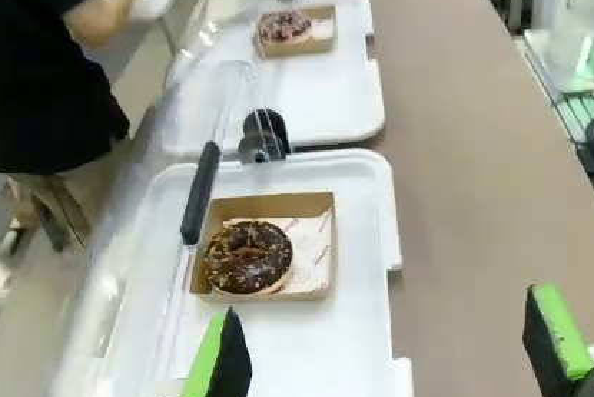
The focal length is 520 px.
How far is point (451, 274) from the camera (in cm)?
53.0
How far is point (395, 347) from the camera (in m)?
0.466
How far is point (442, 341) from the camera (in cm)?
46.9
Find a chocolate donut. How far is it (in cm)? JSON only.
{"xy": [249, 255], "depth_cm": 52.9}
